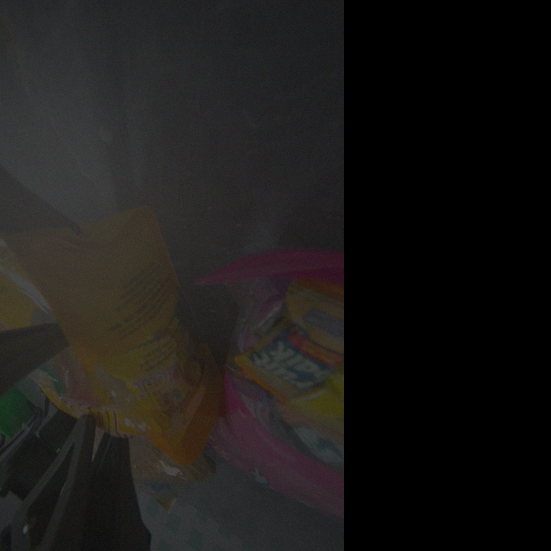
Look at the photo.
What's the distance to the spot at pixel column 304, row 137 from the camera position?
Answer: Close to 6.5 cm.
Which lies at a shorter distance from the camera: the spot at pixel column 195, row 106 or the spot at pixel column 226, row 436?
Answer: The spot at pixel column 195, row 106.
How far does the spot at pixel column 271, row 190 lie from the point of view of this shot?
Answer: It's roughly 7.7 cm from the lens.
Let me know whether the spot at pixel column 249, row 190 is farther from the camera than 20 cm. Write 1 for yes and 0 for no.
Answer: 0
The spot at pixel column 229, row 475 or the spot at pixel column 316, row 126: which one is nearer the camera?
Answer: It's the spot at pixel column 316, row 126.
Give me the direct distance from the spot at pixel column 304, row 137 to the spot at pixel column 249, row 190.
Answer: Just about 2.2 cm.
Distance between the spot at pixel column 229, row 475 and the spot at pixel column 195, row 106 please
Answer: Around 38.5 cm, point to point.
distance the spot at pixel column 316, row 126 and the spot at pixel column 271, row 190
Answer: The distance is about 2.2 cm.
